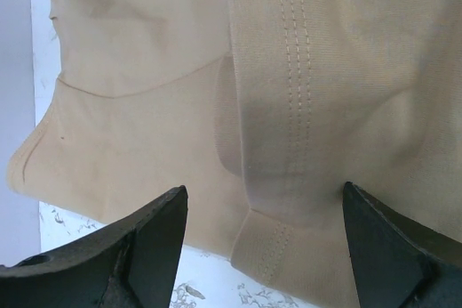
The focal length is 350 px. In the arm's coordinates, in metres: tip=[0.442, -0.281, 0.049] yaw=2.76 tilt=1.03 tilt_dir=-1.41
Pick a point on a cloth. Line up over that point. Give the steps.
Cloth: pixel (374, 60)
Where the gripper would land: (264, 192)
Error right in the image ≈ 0.045 m
Error up in the image ≈ 0.051 m
Image right, in the arm's axes = (cos(yaw), sin(yaw)) = (cos(2.76), sin(2.76)) = (-0.928, 0.372)
Image up, in the arm's axes = (-sin(yaw), cos(yaw)) = (-0.372, -0.928)
Move = error right × image right + error up × image up = 0.045 × (-0.928, 0.372) + 0.051 × (-0.372, -0.928) = (-0.061, -0.031) m
Target = tip + move = (0.442, -0.281) + (-0.061, -0.031) = (0.381, -0.312) m
Distance to move = √((-0.061)² + (-0.031)²) = 0.068 m
Lined up before moving (within 0.02 m)? 0.068 ≥ 0.02, so no
